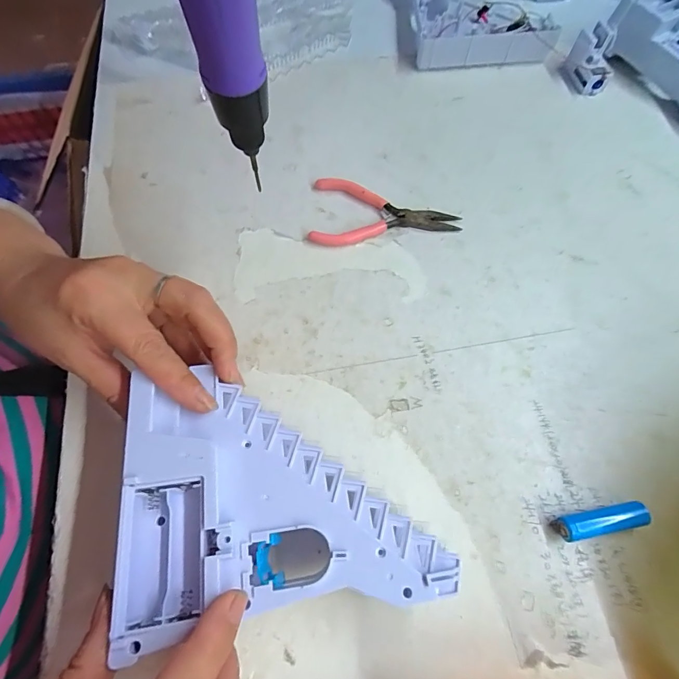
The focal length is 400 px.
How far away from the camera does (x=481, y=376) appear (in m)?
0.278

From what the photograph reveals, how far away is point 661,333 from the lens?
29.0 cm

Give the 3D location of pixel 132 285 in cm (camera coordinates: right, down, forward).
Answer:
(-11.3, -2.9, 21.9)

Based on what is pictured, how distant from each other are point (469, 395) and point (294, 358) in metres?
0.123

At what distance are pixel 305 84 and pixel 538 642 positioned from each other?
470mm

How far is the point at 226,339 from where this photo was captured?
8.99 inches

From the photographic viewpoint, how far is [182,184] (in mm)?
342

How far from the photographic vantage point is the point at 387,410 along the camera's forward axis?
267 mm

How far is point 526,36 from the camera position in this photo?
38.0 cm

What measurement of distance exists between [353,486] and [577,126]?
38.3 centimetres

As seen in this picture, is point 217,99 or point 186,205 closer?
point 217,99

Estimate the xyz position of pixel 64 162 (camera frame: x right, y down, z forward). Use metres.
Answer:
(-0.375, -0.242, 0.546)

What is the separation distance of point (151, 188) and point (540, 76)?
0.389m

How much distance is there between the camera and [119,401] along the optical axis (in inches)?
8.95

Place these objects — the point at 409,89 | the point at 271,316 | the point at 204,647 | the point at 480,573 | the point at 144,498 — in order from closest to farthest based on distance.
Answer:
the point at 204,647, the point at 144,498, the point at 480,573, the point at 271,316, the point at 409,89

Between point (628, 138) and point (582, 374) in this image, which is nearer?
point (582, 374)

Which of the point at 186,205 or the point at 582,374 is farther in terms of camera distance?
the point at 186,205

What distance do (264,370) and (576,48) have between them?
0.414m

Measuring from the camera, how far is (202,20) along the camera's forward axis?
6.76 inches

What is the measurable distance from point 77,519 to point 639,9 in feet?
1.989

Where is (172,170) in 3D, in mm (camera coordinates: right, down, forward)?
(-144, -145, 345)

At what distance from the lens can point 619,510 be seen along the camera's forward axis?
0.235 meters

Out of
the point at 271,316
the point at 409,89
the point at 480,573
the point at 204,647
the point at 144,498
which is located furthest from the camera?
the point at 409,89
